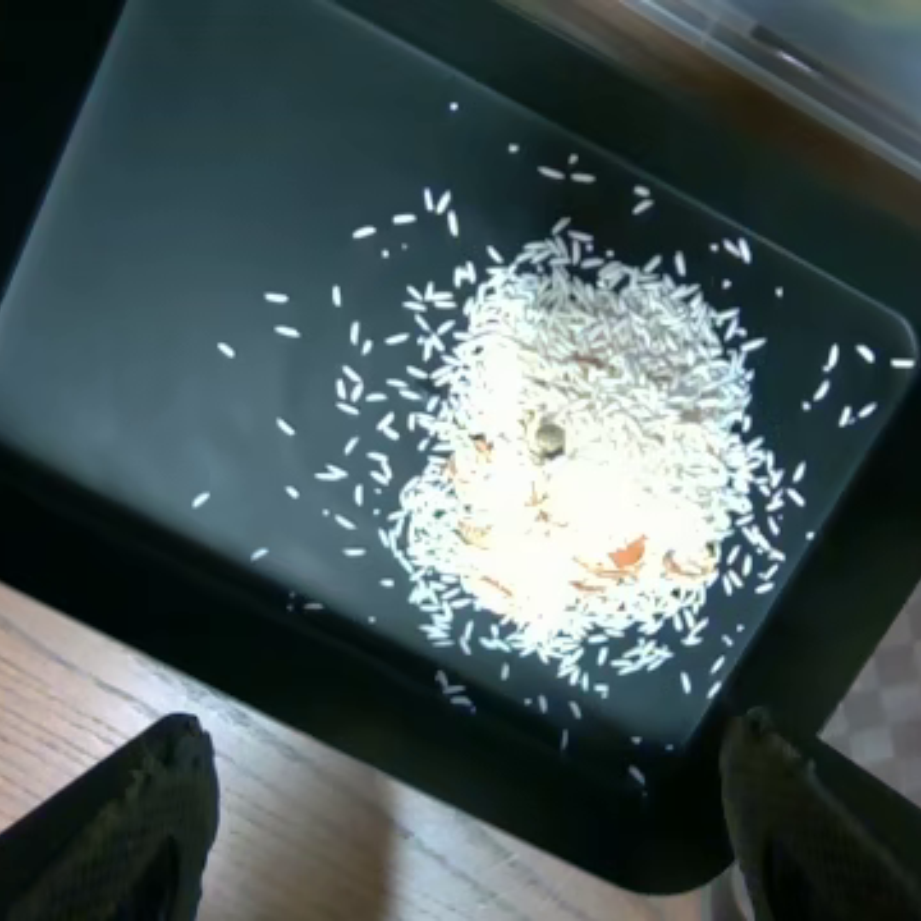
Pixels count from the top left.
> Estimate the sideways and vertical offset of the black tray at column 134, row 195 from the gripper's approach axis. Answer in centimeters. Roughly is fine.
9 centimeters left and 4 centimeters up
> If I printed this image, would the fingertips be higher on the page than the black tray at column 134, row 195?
no
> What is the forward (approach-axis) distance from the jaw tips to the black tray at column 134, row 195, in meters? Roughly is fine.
~0.18 meters
